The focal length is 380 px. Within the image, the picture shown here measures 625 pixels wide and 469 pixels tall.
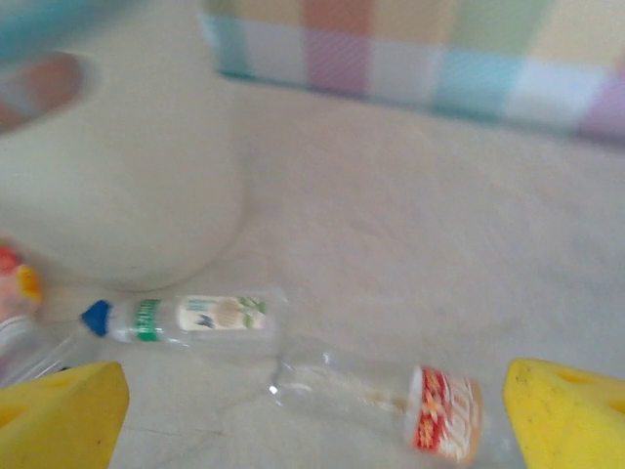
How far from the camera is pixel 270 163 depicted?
47.7 centimetres

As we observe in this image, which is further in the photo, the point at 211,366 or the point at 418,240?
the point at 418,240

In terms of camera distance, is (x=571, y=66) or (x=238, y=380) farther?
(x=571, y=66)

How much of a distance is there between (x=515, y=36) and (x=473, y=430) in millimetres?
391

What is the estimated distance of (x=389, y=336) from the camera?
36.8 centimetres

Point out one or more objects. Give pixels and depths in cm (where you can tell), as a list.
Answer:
- green-labelled bottle (190, 318): 33.1 cm
- clear red-labelled bottle (391, 396)

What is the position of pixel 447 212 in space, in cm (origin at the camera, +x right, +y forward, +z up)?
(15.5, 42.6, 2.6)

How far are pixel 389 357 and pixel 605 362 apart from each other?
0.193 metres

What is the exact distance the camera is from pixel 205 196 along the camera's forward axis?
328 millimetres

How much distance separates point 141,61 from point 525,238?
1.281 feet

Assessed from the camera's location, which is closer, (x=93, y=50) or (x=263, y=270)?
(x=93, y=50)

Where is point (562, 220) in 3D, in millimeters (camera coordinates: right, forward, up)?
(275, 411, 17)

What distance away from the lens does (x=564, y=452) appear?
73 millimetres

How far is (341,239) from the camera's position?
0.420m

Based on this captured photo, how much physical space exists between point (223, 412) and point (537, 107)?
497 millimetres

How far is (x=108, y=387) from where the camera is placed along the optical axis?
3.38 inches

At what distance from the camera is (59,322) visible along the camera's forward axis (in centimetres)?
37.0

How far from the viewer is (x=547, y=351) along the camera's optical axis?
13.84 inches
